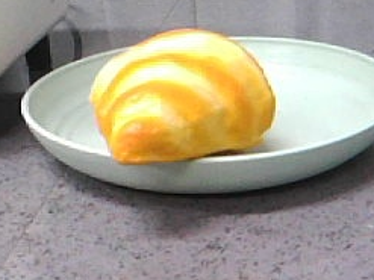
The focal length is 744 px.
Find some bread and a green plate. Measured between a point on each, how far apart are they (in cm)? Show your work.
Bread: pixel (182, 97), depth ≈ 29.8 cm
Green plate: pixel (332, 111), depth ≈ 40.8 cm
Gap in the image plane ≈ 8.0 cm
Depth gap = 40.8 − 29.8 = 11.0 cm
Distance = √(gap in the image plane² + depth gap²) = √(8.0² + 11.0²) = 13.6 cm
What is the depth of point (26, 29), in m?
0.454
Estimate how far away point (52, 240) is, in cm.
31.5
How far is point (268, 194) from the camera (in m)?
0.343
